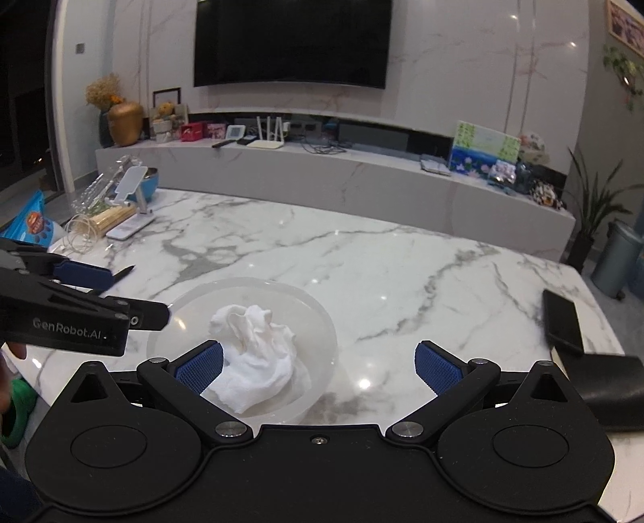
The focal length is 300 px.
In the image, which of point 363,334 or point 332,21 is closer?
point 363,334

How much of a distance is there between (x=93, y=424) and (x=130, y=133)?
242.9 cm

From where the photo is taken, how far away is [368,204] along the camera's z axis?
1508 mm

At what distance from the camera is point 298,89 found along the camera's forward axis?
58.60 inches

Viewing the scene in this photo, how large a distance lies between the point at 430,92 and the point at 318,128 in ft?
2.207

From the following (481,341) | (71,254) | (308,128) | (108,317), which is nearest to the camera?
(108,317)

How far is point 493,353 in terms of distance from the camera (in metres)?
0.325

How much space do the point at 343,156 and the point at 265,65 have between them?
695 millimetres

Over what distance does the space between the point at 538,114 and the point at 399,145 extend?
0.868 metres

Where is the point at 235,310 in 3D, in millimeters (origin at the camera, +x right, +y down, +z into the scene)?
(-81, 38, 282)

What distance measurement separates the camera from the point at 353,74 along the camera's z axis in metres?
1.297

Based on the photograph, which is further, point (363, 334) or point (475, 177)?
point (475, 177)

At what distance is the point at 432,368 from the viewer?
0.366ft

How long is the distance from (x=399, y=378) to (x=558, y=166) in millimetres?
1763

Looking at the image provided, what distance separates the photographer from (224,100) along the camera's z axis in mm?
1625

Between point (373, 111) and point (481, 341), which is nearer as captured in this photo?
point (481, 341)

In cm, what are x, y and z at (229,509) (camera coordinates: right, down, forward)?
(-1.4, 3.8, 3.6)

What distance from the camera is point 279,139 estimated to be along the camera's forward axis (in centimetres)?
162.1

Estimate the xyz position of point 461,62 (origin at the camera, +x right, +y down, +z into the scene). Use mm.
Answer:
(743, -1086, 1165)

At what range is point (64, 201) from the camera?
65.48 inches

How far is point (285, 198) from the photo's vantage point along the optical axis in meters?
1.612

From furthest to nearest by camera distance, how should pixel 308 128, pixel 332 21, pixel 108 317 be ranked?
pixel 308 128, pixel 332 21, pixel 108 317

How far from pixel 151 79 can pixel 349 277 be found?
88.81 inches
